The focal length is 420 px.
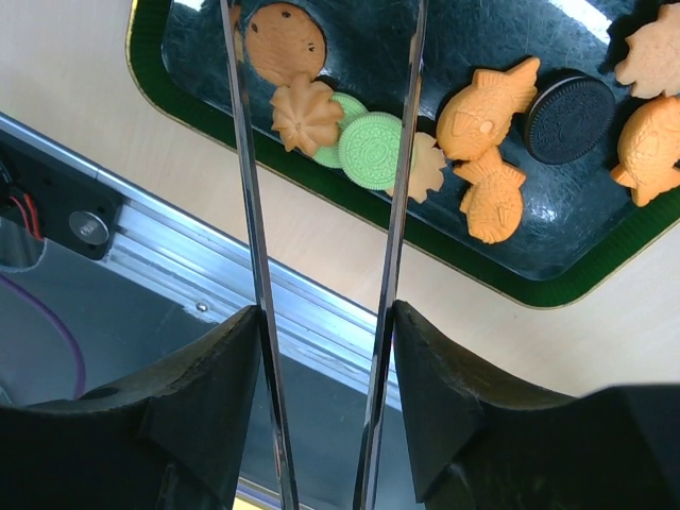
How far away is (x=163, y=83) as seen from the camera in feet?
0.792

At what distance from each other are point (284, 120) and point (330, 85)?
1.31 inches

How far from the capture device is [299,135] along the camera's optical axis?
0.236m

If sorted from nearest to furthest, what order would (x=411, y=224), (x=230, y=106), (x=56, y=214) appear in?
(x=230, y=106) < (x=411, y=224) < (x=56, y=214)

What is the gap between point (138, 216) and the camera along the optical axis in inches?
12.38

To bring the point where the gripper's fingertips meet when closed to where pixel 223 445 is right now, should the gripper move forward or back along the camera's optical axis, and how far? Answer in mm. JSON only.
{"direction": "back", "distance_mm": 55}

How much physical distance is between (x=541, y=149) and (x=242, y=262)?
0.221 m

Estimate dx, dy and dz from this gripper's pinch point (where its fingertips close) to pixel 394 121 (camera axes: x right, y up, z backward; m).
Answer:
(0.033, 0.092, -0.076)

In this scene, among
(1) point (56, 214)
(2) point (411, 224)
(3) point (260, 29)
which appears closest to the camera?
(3) point (260, 29)

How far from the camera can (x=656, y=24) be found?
18.8 centimetres

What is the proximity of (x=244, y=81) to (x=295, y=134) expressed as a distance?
0.044 meters

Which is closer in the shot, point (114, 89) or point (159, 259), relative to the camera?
point (114, 89)

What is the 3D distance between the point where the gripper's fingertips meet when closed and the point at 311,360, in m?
0.247

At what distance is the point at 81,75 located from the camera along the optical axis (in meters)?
0.255

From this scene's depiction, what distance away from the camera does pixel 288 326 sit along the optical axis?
0.363m

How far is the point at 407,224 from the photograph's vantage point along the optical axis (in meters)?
0.273

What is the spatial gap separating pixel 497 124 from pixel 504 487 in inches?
8.13

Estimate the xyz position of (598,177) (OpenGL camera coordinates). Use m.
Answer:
(0.153, 0.048, -0.248)

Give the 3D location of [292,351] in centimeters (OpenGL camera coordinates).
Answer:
(-4.5, -8.4, -38.0)

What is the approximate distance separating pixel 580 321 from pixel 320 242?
207mm

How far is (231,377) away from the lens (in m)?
0.100

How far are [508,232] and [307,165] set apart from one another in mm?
129

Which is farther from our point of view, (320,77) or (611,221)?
(611,221)

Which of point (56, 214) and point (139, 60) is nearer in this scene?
point (139, 60)

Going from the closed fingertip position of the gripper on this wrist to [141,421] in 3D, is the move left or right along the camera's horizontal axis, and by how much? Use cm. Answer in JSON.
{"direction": "left", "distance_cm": 2.3}

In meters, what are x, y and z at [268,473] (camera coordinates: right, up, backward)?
(-0.089, -0.261, -0.505)

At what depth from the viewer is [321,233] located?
0.301 meters
